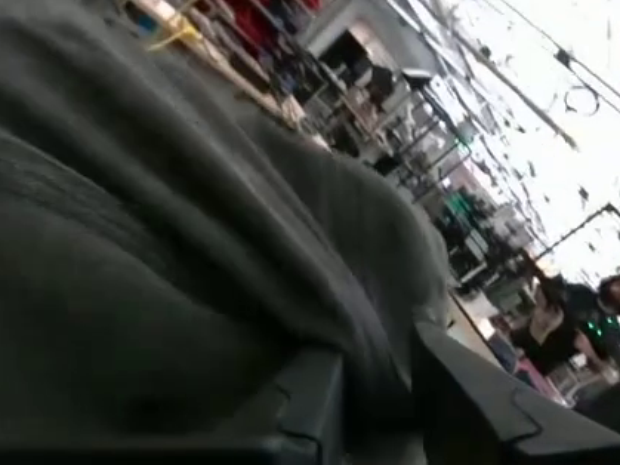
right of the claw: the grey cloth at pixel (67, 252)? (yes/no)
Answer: No.
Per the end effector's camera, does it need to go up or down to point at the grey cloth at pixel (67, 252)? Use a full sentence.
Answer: To aim directly at the grey cloth at pixel (67, 252), the end effector must shift, in its own camera frame, up.
